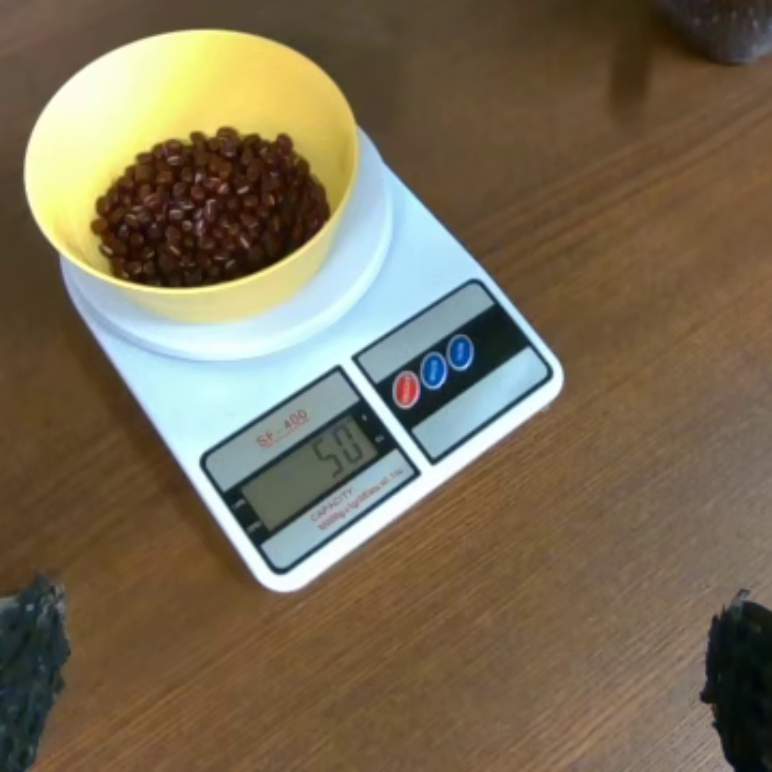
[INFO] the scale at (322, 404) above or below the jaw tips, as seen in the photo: above
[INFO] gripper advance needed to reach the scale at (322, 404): 18.0 centimeters
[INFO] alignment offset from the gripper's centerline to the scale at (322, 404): left 3.0 centimeters, down 5.8 centimeters
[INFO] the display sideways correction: left 2.9 centimeters
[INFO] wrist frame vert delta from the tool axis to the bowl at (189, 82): up 5.9 centimeters
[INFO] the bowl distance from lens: 28.6 centimeters
